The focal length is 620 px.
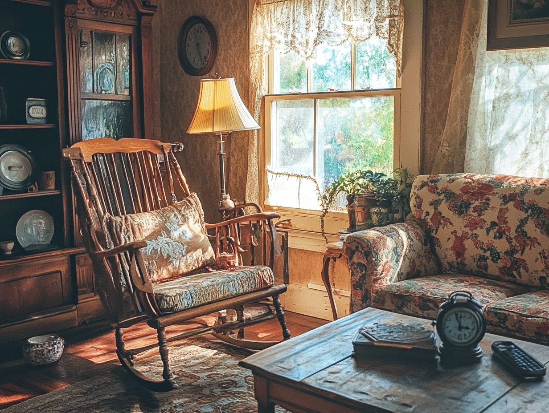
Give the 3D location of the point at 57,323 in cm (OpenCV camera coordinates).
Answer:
(-130, 70, 372)

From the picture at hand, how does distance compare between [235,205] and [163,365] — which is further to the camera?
[235,205]

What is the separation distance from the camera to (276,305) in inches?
129

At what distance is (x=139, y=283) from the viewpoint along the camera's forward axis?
281 centimetres

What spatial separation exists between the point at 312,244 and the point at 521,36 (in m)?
1.77

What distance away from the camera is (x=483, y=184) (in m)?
3.16

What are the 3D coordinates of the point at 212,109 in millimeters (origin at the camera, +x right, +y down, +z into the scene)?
(-364, -574, 3652)

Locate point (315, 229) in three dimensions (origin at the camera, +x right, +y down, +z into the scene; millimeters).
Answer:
(271, 154, 4066)

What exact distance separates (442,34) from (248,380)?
7.03 feet

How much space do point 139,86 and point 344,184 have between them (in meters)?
1.61

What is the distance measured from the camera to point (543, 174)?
10.5ft

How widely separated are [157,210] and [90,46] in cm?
135

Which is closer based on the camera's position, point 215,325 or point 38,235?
point 215,325

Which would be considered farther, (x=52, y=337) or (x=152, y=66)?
(x=152, y=66)

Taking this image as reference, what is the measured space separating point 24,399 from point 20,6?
2379 mm

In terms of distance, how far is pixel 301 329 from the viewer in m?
3.82

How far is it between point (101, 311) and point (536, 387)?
2.90 meters

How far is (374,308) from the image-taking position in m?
2.59

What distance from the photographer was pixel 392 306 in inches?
113

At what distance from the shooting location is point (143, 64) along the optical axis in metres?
4.22

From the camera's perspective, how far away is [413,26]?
352 centimetres
